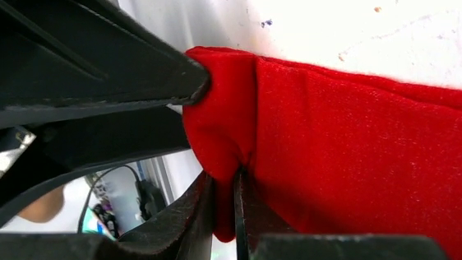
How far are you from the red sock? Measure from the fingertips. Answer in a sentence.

The distance separating the red sock from the fingertips is 6.5 cm.

